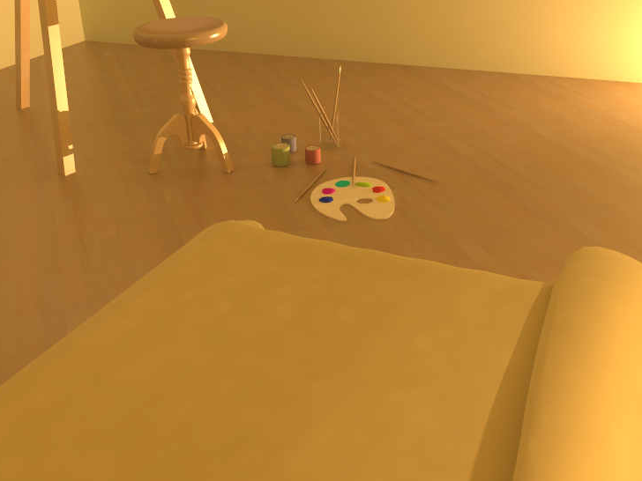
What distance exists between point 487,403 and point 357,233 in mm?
1438

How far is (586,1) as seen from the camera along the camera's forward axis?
3790mm

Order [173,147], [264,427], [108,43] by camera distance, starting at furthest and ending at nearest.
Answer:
1. [108,43]
2. [173,147]
3. [264,427]

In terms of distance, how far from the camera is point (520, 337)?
4.05 feet

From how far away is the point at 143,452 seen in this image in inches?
40.2

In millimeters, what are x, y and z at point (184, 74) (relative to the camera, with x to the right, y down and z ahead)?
(-514, -628, 2910)

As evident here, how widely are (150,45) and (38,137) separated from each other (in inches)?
39.6

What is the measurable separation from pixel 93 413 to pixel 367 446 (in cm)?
39

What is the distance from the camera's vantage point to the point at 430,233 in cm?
249

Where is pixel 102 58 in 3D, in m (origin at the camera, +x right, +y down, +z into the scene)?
(-1.35, -1.13, 4.73)

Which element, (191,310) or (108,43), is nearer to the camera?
(191,310)

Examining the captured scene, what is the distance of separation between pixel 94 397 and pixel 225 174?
75.8 inches

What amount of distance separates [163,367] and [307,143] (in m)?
2.17

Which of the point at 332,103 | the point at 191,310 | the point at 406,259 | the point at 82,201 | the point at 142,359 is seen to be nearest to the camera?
the point at 142,359

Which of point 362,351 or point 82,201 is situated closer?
point 362,351

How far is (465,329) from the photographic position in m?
1.26

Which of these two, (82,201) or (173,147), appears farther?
(173,147)

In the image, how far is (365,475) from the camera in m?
0.98

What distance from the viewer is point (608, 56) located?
152 inches

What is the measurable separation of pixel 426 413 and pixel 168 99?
3.10 metres

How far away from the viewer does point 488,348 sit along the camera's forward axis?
1214 millimetres

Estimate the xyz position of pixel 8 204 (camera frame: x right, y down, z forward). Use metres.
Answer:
(-1.14, -0.13, 2.79)

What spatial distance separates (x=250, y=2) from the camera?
4.55m
